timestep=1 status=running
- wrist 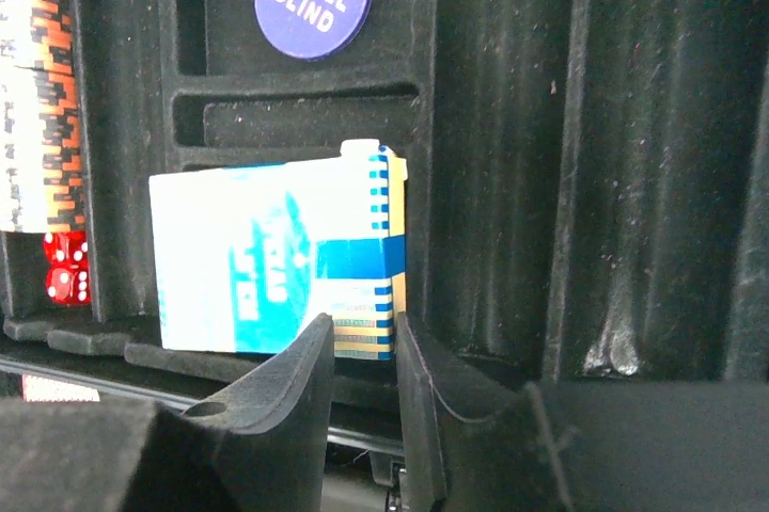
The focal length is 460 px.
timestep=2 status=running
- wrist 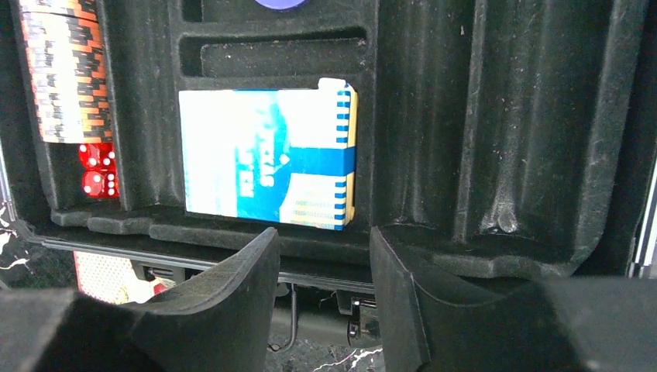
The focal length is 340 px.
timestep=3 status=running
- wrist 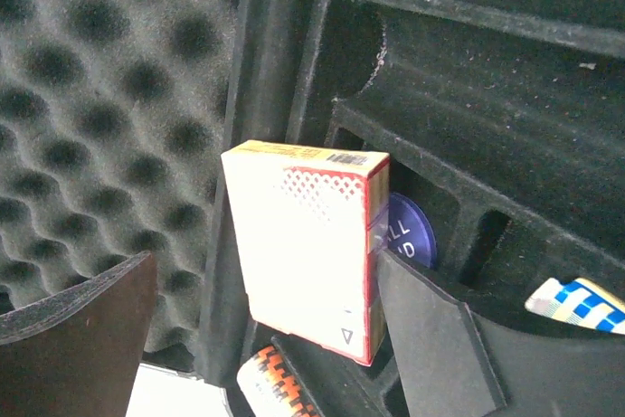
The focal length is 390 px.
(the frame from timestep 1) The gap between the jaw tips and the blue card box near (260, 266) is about 0.039 m.
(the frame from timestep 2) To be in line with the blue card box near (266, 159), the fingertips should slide 0.029 m to the left.
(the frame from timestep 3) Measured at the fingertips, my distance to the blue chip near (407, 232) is 0.059 m.
